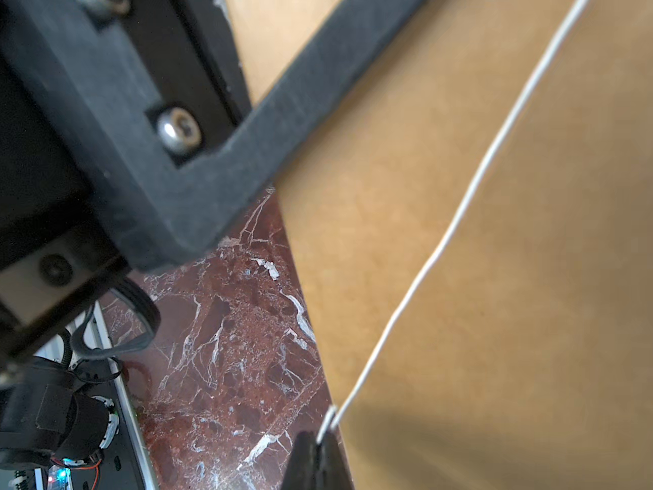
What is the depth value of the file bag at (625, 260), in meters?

Around 0.074 m.

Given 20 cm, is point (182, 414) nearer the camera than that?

No.

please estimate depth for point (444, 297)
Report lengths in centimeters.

Around 8.5 cm.

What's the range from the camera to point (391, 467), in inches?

Around 4.6 in.

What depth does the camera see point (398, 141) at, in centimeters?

Around 7.0 cm.

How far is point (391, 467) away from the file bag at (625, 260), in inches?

Around 3.5 in.

